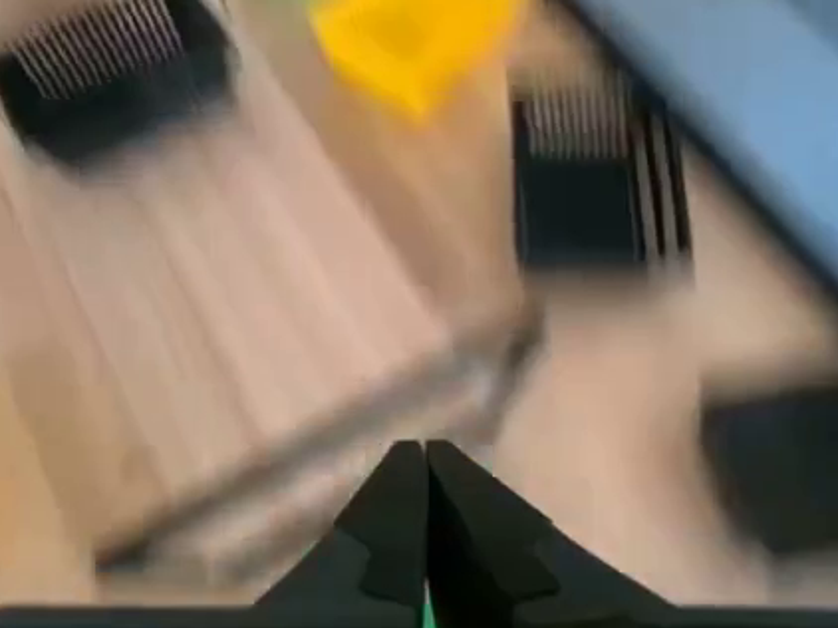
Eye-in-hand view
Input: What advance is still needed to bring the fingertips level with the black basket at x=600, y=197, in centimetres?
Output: 38 centimetres
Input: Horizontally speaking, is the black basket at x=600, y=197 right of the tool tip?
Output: yes
